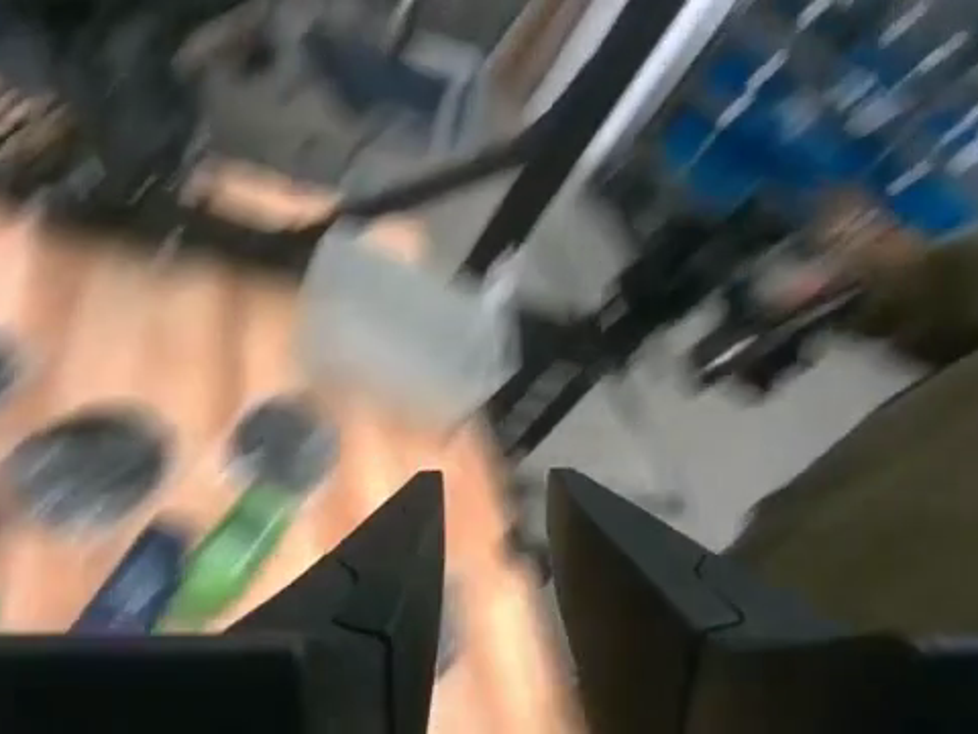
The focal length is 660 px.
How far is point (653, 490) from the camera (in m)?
2.22
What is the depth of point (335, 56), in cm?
222.8
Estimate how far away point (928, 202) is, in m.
4.41
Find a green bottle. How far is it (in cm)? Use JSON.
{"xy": [227, 559], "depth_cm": 40.2}
